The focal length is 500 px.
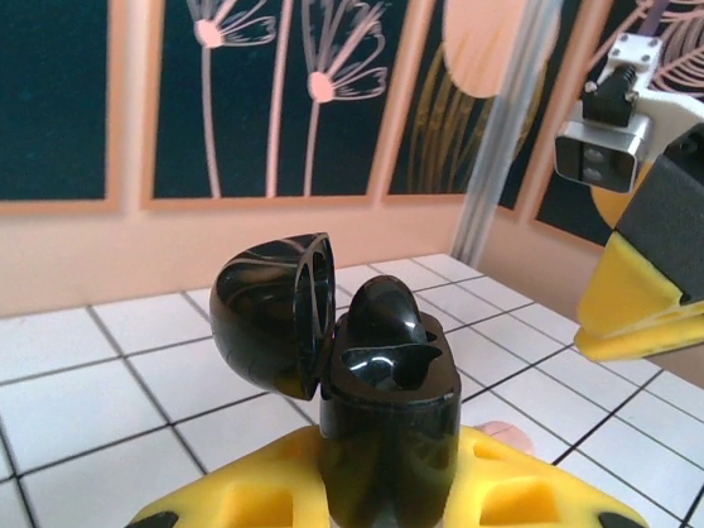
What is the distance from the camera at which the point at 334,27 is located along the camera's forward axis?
0.58 metres

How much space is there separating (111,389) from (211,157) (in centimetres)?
25.8

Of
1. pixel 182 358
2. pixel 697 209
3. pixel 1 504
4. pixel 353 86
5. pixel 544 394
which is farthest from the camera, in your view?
pixel 353 86

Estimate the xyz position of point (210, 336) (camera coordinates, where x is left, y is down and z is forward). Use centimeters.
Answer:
(14.4, 7.4, 50.9)

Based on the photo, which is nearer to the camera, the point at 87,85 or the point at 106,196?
the point at 87,85

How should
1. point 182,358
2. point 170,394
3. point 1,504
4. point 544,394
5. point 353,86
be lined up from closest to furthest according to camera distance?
point 1,504, point 170,394, point 182,358, point 544,394, point 353,86

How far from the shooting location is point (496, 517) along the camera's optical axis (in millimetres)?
67

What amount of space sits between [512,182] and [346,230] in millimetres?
337

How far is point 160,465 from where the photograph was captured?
34.8 cm

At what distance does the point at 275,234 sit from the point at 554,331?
0.41m

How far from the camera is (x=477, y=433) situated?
0.08 meters

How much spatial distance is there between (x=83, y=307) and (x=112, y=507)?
25.5cm

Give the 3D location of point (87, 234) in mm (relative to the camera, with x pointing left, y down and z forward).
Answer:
(254, -28, 488)

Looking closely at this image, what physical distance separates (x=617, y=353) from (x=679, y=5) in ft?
2.18

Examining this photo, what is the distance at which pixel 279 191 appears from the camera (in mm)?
618

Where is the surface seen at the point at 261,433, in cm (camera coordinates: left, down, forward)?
(7.2, 13.5, 39.6)

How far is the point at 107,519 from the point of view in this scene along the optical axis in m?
0.30

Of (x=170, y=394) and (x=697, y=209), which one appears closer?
(x=697, y=209)

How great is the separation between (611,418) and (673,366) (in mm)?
265

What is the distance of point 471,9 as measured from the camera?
71.0cm

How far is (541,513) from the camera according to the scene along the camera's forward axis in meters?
0.07

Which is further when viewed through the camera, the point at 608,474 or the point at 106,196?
the point at 106,196

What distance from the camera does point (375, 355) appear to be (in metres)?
0.08
